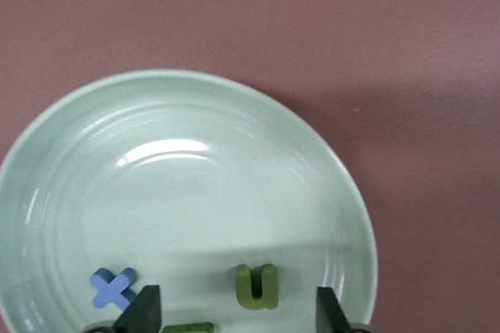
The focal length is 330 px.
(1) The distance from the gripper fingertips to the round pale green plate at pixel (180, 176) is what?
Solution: 76 mm.
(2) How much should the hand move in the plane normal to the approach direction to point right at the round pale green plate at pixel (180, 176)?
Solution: 32 mm left and 66 mm up.
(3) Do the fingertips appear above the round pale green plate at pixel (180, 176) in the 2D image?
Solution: No.
